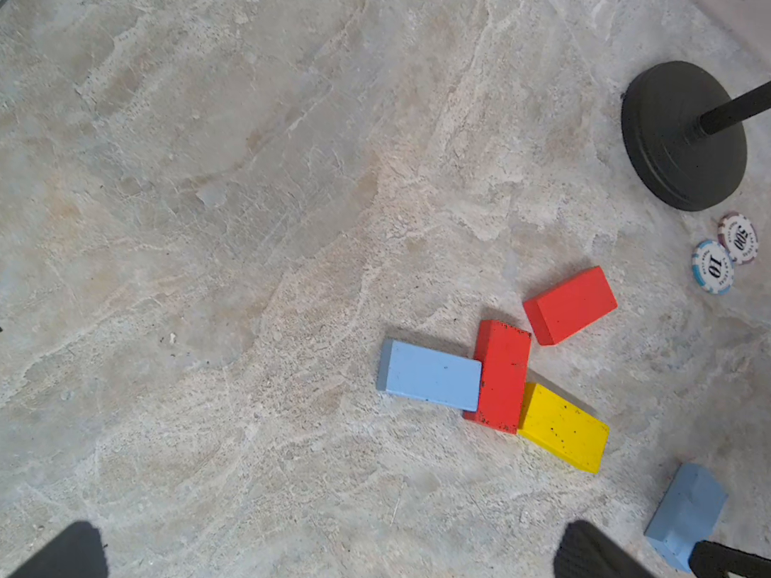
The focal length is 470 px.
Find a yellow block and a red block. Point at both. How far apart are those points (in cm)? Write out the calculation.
Yellow block: at (561, 428), depth ~ 29.2 cm
Red block: at (571, 307), depth ~ 30.5 cm
Gap across the image ~ 7.0 cm
Depth gap = 30.5 - 29.2 = 1.3 cm
Total distance = sqrt(gap across the image**2 + depth gap**2) = sqrt(7.0**2 + 1.3**2) = 7.1 cm
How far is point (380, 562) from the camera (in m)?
0.260
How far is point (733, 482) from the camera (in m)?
0.334
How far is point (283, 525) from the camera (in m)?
0.250
